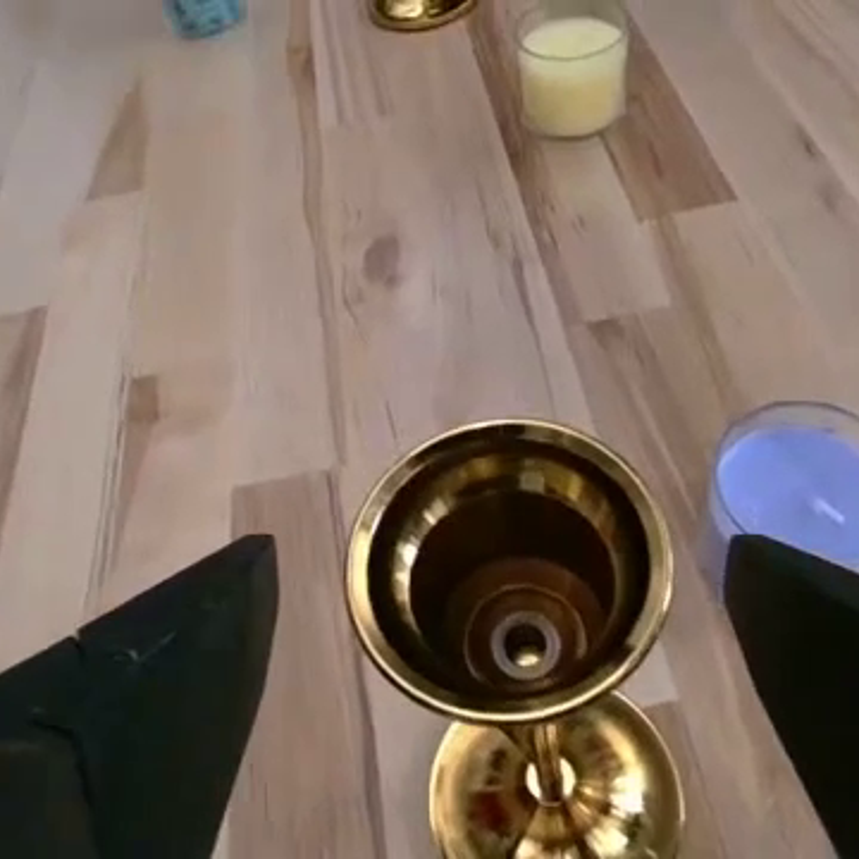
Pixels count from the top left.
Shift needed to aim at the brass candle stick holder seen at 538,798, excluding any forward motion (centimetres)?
right by 1.5cm, down by 10.7cm
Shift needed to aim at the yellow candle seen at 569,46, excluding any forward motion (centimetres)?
right by 4.5cm, up by 9.6cm
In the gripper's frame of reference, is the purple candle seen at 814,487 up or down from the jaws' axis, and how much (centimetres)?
down by 3.3cm
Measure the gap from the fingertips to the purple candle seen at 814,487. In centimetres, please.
13.9cm
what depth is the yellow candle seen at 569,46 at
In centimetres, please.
33.7cm
